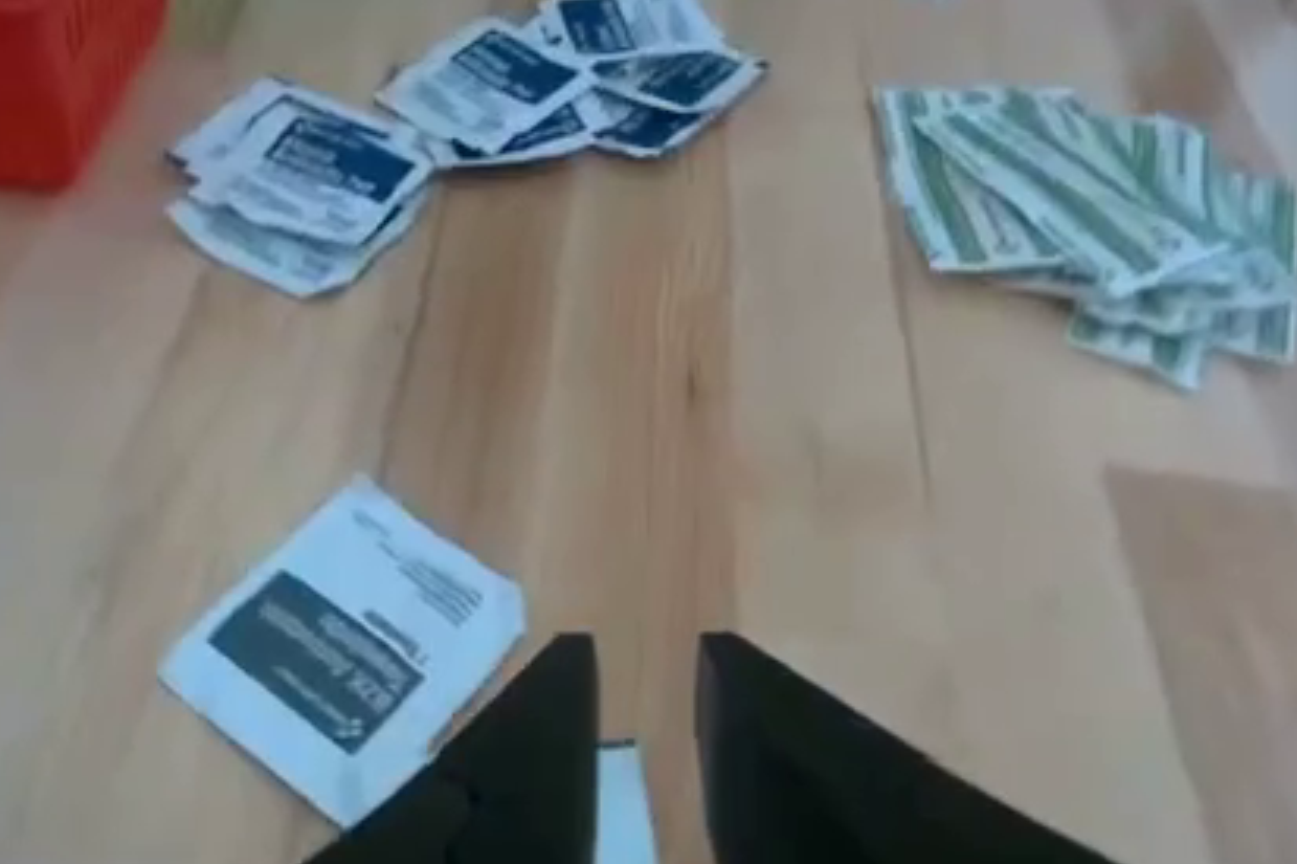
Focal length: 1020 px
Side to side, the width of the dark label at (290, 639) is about 2.0 centimetres.
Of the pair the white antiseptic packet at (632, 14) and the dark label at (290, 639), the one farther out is the white antiseptic packet.
